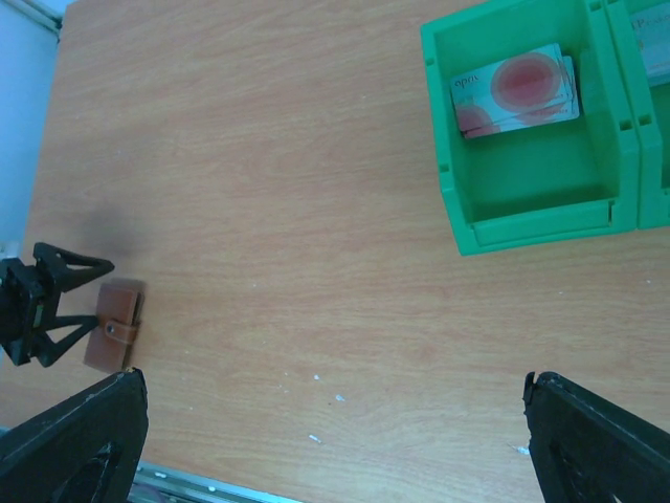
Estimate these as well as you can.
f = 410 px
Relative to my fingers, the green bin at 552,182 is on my right.
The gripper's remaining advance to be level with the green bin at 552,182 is 25.7 cm.
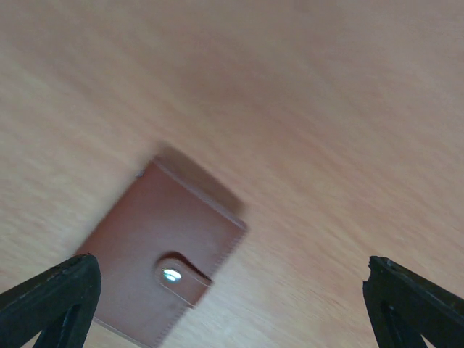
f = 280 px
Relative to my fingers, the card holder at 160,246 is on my left.
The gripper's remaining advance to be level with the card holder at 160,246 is 6.6 cm.
